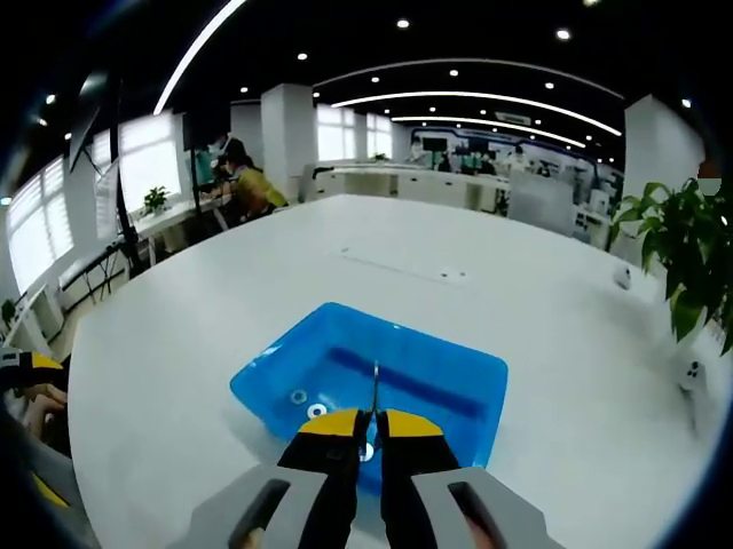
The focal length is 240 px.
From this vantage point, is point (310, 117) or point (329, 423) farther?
point (310, 117)

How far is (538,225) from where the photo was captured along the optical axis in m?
1.119

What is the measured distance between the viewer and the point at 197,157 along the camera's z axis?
114.9 centimetres

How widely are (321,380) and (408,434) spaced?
0.144 metres

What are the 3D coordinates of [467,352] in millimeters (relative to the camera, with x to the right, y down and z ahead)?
(73, 46, 167)

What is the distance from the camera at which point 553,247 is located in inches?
20.54

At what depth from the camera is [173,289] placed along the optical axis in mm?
360

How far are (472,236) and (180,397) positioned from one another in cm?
64.2

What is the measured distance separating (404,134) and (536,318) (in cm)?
620.7

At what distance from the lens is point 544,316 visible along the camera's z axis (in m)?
0.278

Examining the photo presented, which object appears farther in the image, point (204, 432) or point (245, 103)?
point (245, 103)

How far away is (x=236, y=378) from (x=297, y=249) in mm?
376

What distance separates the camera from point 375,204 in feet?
2.826

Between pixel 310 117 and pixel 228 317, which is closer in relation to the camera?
pixel 228 317

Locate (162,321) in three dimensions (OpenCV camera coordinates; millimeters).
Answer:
(-328, 47, 276)

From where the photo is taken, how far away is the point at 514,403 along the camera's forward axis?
175mm

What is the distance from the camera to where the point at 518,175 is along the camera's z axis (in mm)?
1116

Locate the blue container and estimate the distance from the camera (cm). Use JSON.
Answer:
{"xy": [457, 384], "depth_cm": 18.0}
